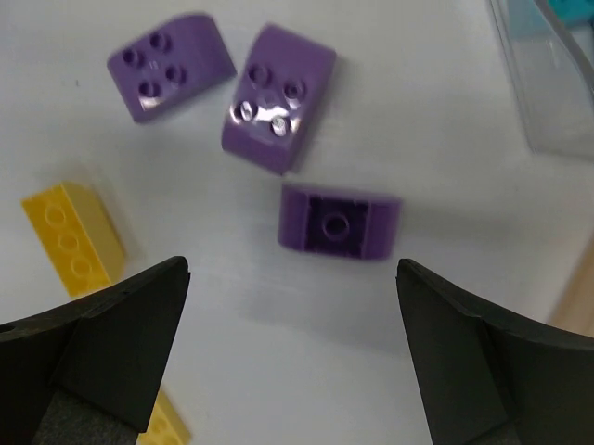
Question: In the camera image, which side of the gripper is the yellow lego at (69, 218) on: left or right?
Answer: left

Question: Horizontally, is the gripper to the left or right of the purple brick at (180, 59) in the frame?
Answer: right

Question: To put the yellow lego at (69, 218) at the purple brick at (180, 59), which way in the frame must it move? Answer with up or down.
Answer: up

